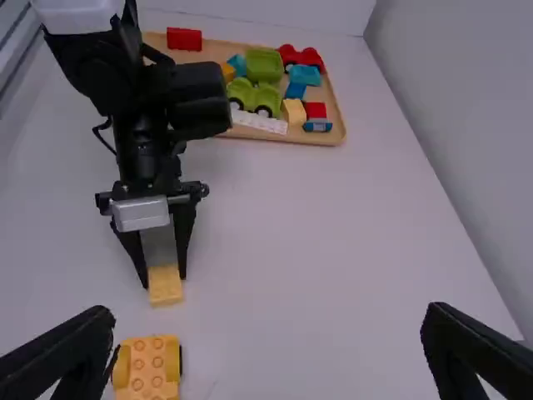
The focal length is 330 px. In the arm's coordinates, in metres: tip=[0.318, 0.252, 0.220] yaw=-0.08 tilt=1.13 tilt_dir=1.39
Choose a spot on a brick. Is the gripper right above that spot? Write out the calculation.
Brick: pixel (165, 286)
Spot straight below the gripper: below the image
Offset right in the image ≈ -0.062 m
Offset up in the image ≈ 0.110 m
Image right, in the arm's axes = (cos(yaw), sin(yaw)) = (cos(-0.08), sin(-0.08)) = (0.997, -0.080)
Image up, in the arm's axes = (-sin(yaw), cos(yaw)) = (0.080, 0.997)
Move = offset right · image right + offset up · image up = -0.062 · (0.997, -0.080) + 0.110 · (0.080, 0.997) = (-0.053, 0.115) m
Target = tip + move = (0.318, 0.252) + (-0.053, 0.115) = (0.265, 0.367) m
Distance to move = √((-0.053)² + 0.115²) = 0.127 m
Lined up (within 0.02 m)? 0.127 ≥ 0.02, so no
